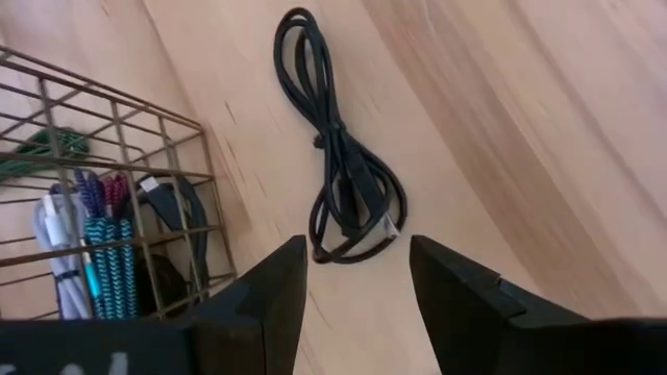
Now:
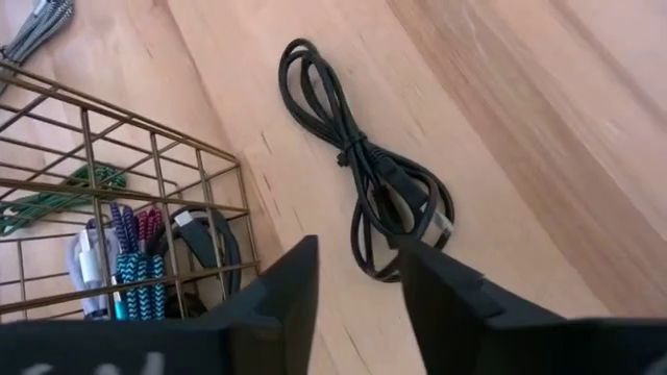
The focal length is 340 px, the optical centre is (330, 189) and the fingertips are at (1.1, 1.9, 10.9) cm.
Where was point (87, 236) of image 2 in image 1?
[51, 201]
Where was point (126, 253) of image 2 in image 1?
[93, 217]
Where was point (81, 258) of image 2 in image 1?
[47, 223]
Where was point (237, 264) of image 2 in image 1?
[203, 226]
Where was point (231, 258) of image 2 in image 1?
[198, 221]
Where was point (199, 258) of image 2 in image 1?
[166, 222]
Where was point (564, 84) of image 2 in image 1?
[501, 65]
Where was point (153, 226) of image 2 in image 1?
[120, 191]
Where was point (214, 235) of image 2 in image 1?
[180, 200]
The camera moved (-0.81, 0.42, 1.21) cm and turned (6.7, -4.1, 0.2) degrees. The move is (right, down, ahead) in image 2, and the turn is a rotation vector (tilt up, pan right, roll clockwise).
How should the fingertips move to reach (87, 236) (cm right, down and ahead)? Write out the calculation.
Match in image 1: (51, 201)
Lens distortion: small
With the camera's turn undone = (51, 201) rotated by (-6.7, 4.1, -0.2) degrees = (87, 240)
Parallax in y = 240 - 236 = 4 px, too small to triangulate
Depth: about 18.6 cm
Right of the camera: about -13.5 cm
Down from the camera: about 2.6 cm
Offset = (right, down, depth) - fingertips = (-13.5, 2.6, 18.6) - (1.1, 1.9, 10.9) = (-14.6, 0.7, 7.7) cm
Between the fingers? no
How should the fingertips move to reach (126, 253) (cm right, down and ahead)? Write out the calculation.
Match in image 1: (93, 217)
Lens distortion: small
With the camera's turn undone = (93, 217) rotated by (-6.7, 4.1, -0.2) degrees = (124, 256)
Parallax in y = 256 - 253 = 3 px, too small to triangulate
Depth: about 17.4 cm
Right of the camera = (x - centre x) * depth / focal length = (126 - 330) * 17.4 / 340 = -10.4 cm
Down from the camera = (y - centre y) * depth / focal length = (253 - 189) * 17.4 / 340 = 3.3 cm
Offset = (right, down, depth) - fingertips = (-10.4, 3.3, 17.4) - (1.1, 1.9, 10.9) = (-11.5, 1.4, 6.5) cm
Between the fingers? no
